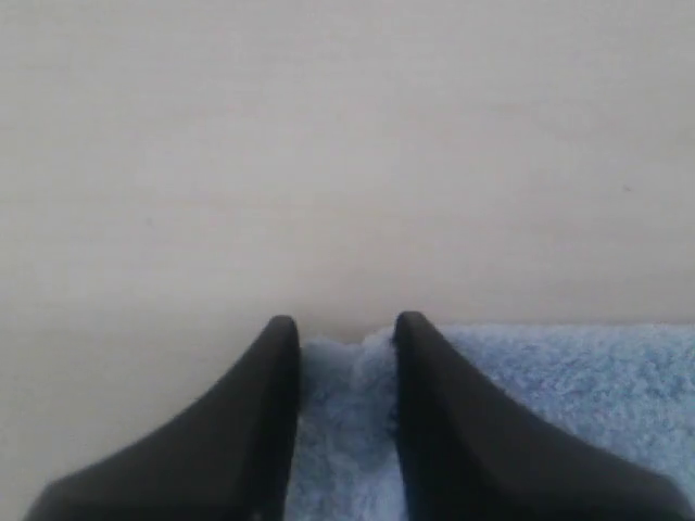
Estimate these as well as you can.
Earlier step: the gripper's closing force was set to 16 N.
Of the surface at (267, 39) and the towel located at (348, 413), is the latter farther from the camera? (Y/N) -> N
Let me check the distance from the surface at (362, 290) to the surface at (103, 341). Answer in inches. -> 2.8 inches
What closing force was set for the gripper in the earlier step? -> The closing force was set to 16 N.
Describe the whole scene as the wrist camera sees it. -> Two dark gripper fingers reach in from the bottom of the view, with a light blue, fluffy cloth between and beside them. The cloth lies on a plain, pale surface that fills the rest of the picture.
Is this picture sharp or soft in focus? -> Soft and slightly blurry
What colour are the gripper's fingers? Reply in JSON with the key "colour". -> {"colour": "black"}
